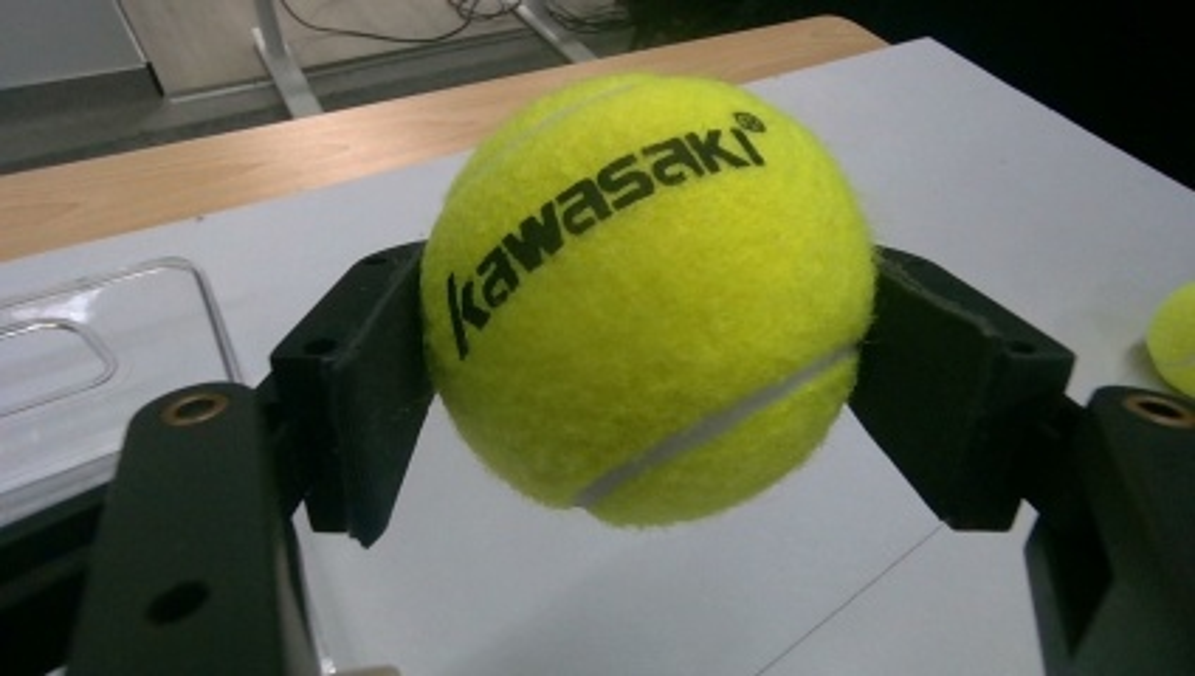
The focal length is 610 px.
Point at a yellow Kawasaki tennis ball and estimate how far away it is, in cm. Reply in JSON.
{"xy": [649, 254], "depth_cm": 6.0}
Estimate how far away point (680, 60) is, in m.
0.51
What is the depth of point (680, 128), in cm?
6.4
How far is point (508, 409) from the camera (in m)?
0.07
